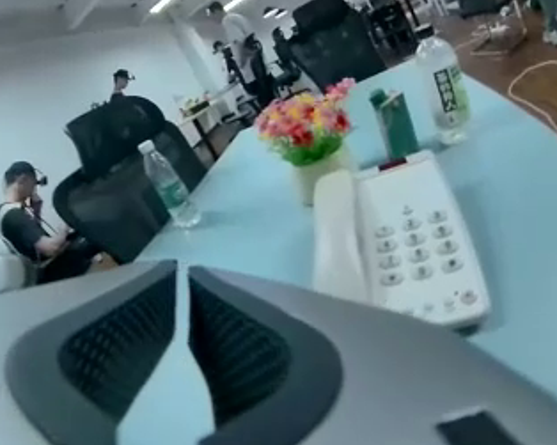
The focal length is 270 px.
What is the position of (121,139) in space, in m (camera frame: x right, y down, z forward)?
(-0.410, -0.204, 0.603)

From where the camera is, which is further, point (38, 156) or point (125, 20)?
point (125, 20)

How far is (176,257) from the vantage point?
543 mm

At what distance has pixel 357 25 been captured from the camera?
121.4cm

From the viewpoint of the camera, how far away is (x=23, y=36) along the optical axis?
1.557 metres

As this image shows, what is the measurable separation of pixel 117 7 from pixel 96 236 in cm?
432.0

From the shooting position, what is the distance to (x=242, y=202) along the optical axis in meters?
0.619

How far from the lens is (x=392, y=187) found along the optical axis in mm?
341

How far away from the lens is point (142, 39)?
309.2 cm

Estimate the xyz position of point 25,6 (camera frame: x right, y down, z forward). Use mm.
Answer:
(-2715, -2258, 1395)

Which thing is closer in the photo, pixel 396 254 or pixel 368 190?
pixel 396 254

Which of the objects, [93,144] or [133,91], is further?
[133,91]

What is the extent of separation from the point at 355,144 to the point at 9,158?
2868 millimetres

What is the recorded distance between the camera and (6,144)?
161.6cm

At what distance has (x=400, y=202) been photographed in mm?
325

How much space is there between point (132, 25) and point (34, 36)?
1.690 metres

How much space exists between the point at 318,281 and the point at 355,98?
70.0 cm

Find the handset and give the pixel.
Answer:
[336,231]
